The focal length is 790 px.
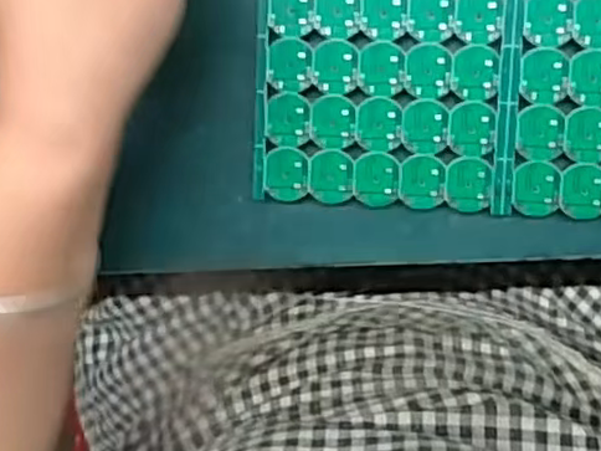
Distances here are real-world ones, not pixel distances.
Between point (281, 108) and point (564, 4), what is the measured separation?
0.118 m

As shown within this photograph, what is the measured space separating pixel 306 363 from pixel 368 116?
0.144 m

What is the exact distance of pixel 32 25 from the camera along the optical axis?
0.818 ft

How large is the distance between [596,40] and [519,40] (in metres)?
0.029

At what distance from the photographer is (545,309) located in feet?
1.421

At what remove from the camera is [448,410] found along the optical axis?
0.324 m

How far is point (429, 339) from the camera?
0.397m

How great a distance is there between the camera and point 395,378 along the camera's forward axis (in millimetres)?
379

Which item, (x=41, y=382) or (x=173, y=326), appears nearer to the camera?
(x=41, y=382)

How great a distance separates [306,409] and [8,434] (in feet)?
0.406

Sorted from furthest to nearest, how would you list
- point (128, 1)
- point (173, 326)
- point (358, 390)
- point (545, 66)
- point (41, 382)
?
1. point (173, 326)
2. point (358, 390)
3. point (41, 382)
4. point (545, 66)
5. point (128, 1)

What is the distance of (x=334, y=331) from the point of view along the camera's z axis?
41.3 centimetres

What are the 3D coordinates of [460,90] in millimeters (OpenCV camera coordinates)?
(63, -53, 308)

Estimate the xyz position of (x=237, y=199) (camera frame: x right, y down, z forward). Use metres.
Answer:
(-0.026, -0.011, 0.340)

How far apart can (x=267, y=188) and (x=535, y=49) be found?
0.121 m

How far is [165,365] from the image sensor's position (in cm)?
47.7

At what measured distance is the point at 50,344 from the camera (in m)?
0.326

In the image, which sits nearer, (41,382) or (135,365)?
(41,382)

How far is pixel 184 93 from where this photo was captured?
13.33 inches

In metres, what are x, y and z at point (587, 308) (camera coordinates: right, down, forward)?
(0.158, 0.046, 0.431)

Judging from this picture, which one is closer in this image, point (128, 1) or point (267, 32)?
point (128, 1)

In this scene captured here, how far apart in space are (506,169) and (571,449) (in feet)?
0.371

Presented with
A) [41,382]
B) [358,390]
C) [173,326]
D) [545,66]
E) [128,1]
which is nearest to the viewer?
[128,1]
